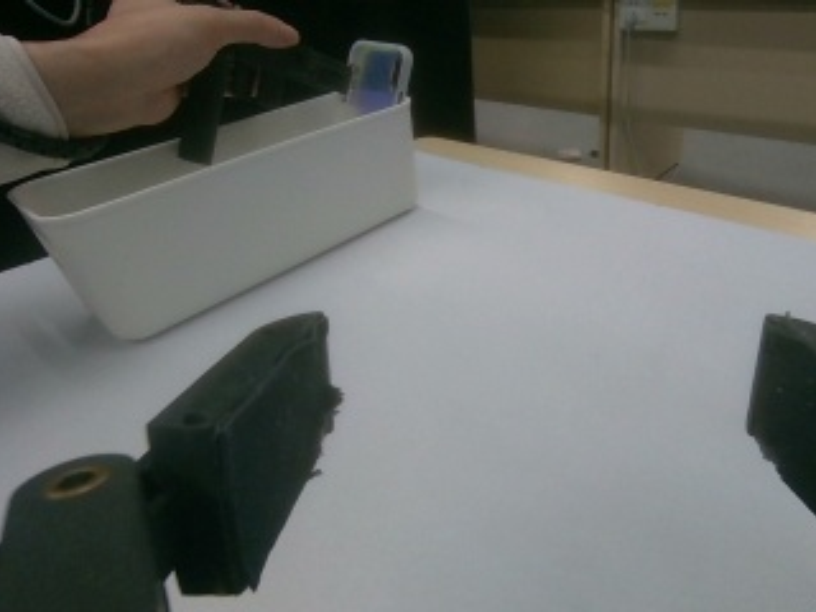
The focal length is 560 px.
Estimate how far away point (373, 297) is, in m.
0.387
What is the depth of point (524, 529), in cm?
22.9
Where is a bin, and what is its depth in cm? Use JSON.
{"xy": [230, 215], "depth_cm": 37.0}
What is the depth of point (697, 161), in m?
2.411
